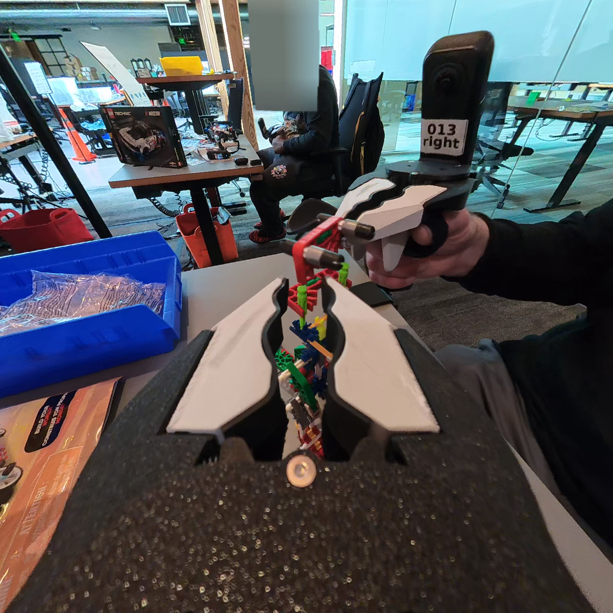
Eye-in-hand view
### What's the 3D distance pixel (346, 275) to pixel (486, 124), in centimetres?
303.8

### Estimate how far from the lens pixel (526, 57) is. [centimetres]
143.5

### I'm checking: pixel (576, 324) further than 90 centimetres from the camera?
No.

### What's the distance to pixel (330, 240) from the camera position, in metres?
0.159

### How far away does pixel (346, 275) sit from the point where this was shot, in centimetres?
18.1

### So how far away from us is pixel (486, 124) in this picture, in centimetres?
226.0

